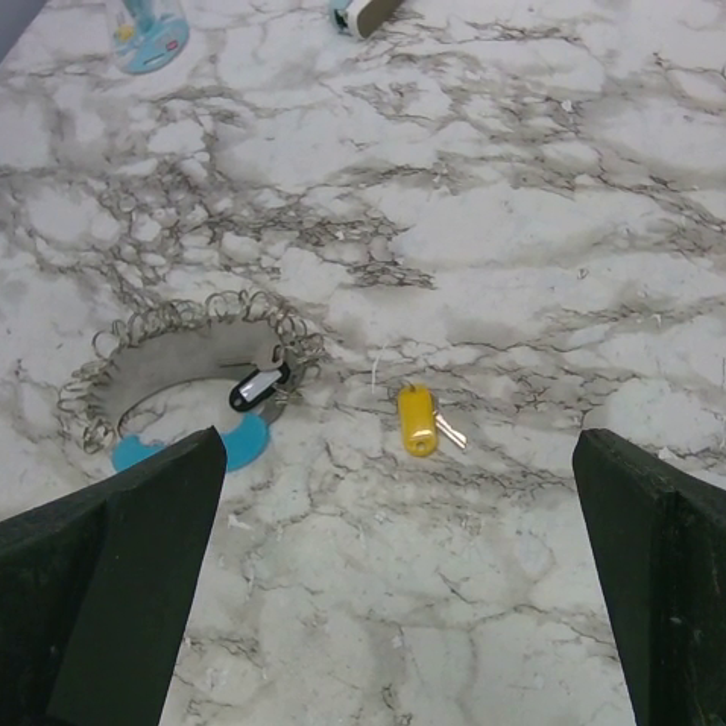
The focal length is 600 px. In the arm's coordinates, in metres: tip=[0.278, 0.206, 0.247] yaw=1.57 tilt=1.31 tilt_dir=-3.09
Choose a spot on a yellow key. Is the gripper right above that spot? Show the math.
Yellow key: pixel (416, 409)
Where the gripper would land: (485, 554)
Error right in the image: about -0.038 m
Error up in the image: about 0.092 m
Image right, in the arm's axes = (cos(yaw), sin(yaw)) = (cos(1.57), sin(1.57)) = (0.001, 1.000)
Image up, in the arm's axes = (-sin(yaw), cos(yaw)) = (-1.000, 0.001)
Move = error right * image right + error up * image up = -0.038 * (0.001, 1.000) + 0.092 * (-1.000, 0.001) = (-0.092, -0.038) m
Goal = tip + move = (0.278, 0.206) + (-0.092, -0.038) = (0.186, 0.168) m
Length of the move = sqrt((-0.092)^2 + (-0.038)^2) = 0.100 m
Lined up (within 0.02 m)? 0.100 >= 0.02, so no
